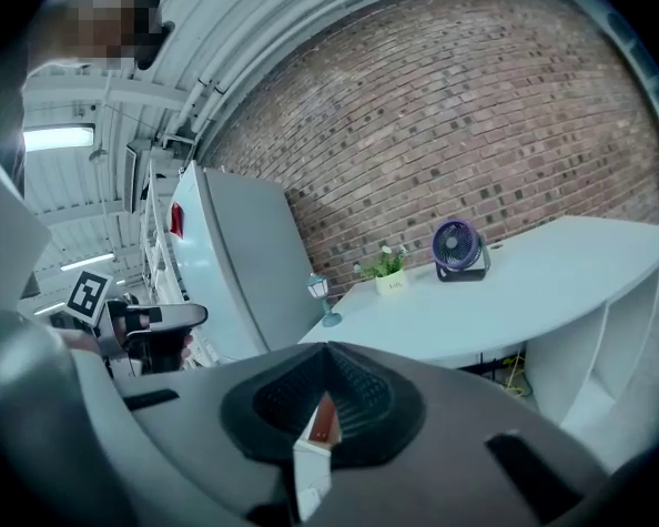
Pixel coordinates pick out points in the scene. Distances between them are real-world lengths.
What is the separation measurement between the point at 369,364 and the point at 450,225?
1.809ft

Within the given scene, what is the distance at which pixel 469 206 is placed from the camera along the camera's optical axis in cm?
61.0

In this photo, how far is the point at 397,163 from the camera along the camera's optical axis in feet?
2.313

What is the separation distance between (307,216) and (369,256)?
0.448 meters

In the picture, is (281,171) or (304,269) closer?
(304,269)

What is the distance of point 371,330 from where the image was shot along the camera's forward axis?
1.430ft

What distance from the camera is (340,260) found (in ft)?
3.208

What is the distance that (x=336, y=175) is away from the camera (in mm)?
856

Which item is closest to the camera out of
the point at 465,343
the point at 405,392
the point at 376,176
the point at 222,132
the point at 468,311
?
the point at 405,392

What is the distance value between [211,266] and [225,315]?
19.5cm

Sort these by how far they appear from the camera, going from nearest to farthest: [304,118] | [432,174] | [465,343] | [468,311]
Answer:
[465,343] < [468,311] < [432,174] < [304,118]

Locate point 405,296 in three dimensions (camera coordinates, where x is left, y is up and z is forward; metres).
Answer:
(-0.258, -0.114, 0.536)

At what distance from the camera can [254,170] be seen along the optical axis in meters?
1.108

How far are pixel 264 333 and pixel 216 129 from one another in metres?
1.968

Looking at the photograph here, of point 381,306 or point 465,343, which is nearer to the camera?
point 465,343

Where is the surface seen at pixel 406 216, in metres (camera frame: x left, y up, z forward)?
(-0.376, 0.226, 0.756)

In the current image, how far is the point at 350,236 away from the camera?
0.914 m

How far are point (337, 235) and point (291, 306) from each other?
46.7cm

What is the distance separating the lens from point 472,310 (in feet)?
1.019

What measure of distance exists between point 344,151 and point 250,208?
1.891ft

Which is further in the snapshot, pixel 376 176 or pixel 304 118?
pixel 304 118

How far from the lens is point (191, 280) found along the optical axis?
66.9 centimetres

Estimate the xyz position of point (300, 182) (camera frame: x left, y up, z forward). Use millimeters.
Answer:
(182, 503, 966)
